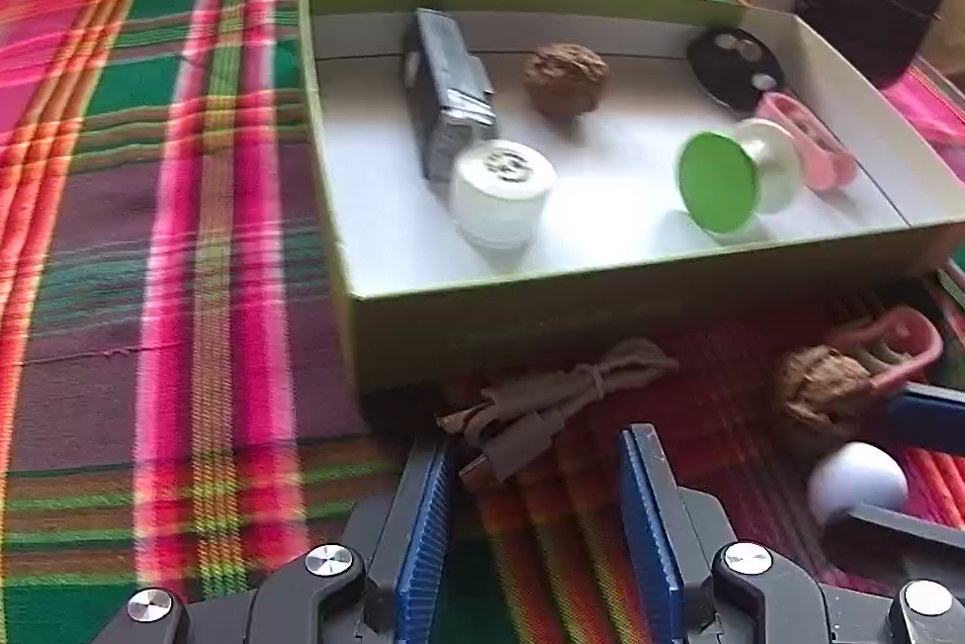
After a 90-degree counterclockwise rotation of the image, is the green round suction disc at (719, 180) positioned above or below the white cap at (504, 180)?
Above
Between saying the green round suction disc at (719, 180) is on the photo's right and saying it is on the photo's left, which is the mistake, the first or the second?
The second
